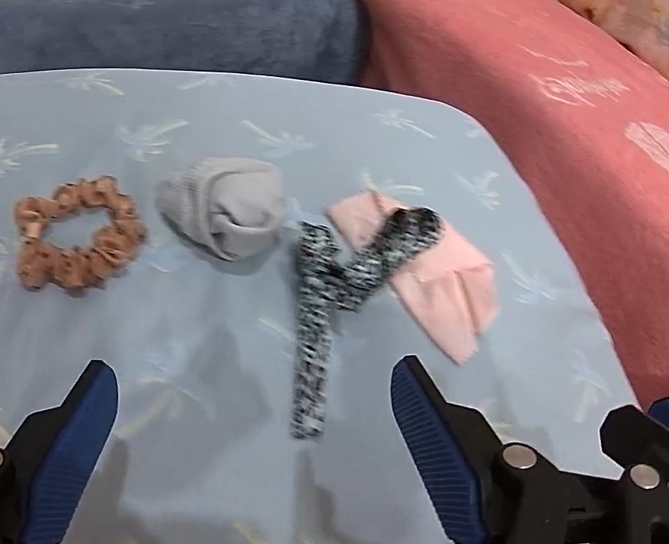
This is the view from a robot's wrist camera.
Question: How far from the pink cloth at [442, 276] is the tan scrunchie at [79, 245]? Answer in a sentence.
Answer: The distance is about 210 mm.

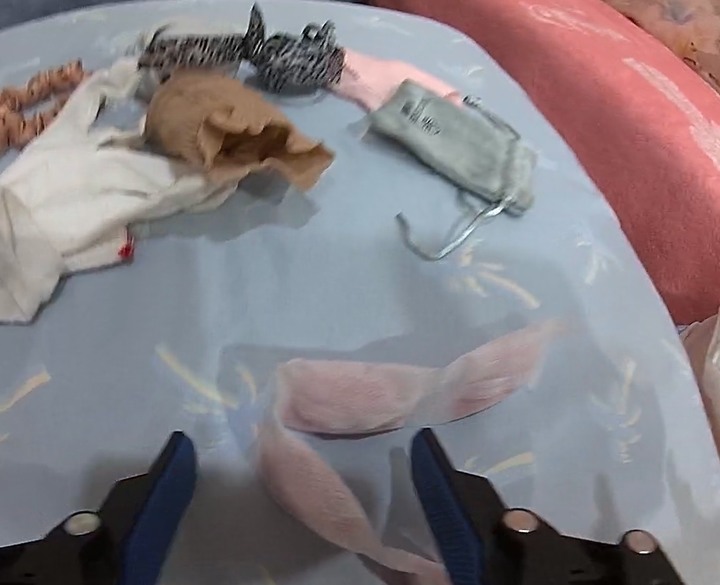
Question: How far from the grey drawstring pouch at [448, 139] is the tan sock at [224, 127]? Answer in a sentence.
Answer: The distance is about 140 mm.

